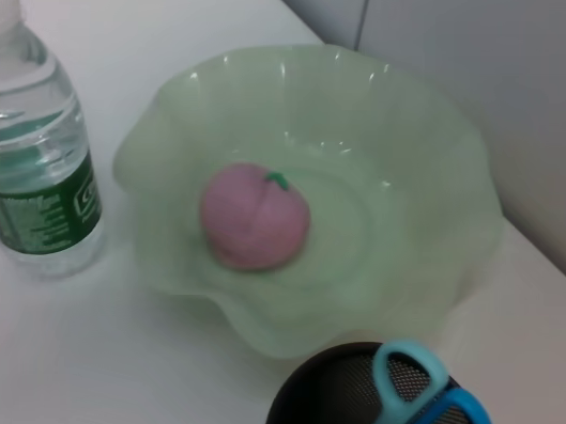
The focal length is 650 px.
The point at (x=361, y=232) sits 15.9in from the camera.
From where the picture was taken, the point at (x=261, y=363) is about 13.8in away.
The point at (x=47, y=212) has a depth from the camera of 12.6in.
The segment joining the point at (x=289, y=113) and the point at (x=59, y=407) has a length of 8.8in.
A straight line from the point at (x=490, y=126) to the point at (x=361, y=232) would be 4.4in long.
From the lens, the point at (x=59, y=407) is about 12.9in away.
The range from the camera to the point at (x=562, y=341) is 14.8in.
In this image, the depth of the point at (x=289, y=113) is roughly 16.8in.
